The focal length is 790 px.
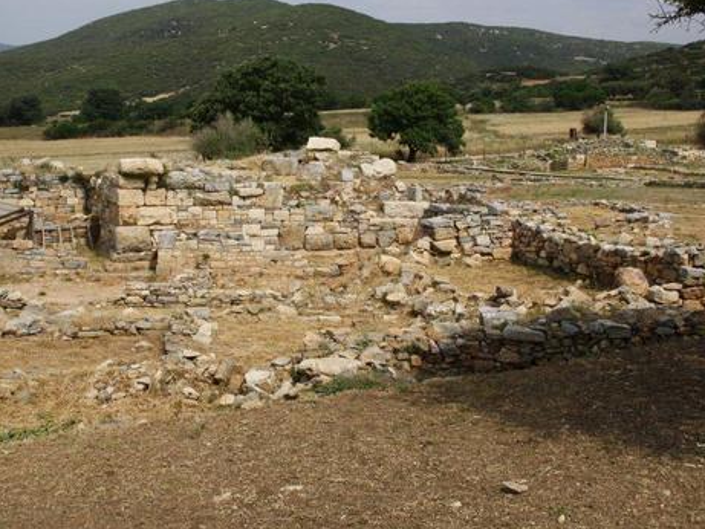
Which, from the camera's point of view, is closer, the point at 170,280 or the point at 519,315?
the point at 519,315

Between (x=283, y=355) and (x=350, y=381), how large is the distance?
199 centimetres

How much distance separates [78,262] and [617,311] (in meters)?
11.3

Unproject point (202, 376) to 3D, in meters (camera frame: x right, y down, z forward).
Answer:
(-1.79, 1.34, 9.48)

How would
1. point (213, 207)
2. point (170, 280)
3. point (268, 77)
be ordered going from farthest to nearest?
point (268, 77) > point (213, 207) > point (170, 280)

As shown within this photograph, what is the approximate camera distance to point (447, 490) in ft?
18.3

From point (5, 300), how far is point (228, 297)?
12.2 ft

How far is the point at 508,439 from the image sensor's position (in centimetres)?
647

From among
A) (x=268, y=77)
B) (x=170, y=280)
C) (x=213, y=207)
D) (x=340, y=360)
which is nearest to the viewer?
(x=340, y=360)

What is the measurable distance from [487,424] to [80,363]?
242 inches

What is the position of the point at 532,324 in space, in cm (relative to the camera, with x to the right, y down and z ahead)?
(214, 72, 941)

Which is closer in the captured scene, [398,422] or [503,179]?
[398,422]

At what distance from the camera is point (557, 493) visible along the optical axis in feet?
17.7

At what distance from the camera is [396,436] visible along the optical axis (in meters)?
6.70

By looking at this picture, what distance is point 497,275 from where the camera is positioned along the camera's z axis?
15535 mm

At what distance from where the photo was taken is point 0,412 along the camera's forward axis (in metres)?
9.03

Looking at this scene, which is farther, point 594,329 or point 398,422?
point 594,329

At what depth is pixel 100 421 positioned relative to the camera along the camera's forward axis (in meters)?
8.38

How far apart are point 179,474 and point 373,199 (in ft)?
45.3

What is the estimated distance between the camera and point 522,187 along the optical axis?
29970 millimetres

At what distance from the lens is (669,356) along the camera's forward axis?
8.44 m

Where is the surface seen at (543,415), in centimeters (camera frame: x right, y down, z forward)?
(168, 132, 698)

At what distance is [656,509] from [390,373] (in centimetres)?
411
